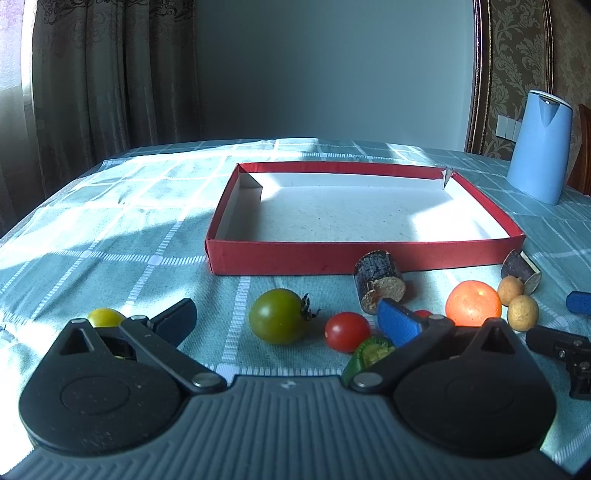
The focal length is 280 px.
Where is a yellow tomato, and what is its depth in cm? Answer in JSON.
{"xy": [105, 317], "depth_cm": 13.7}
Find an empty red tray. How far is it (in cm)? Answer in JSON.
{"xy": [280, 257], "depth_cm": 20.6}
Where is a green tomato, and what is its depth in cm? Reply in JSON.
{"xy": [278, 316], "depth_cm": 15.2}
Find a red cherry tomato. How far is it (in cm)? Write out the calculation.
Pixel: (348, 331)
Endpoints: (328, 347), (362, 316)
Size in the image = √((362 - 328)² + (347 - 316)²) = 46 px
Actual size ≈ 2.7 cm
Distance from the camera = focal length × actual size / size in the image = 280 × 2.7 / 46 = 16.4 cm
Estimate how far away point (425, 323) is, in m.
0.09
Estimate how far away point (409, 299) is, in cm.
19.7
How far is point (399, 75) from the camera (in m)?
0.93
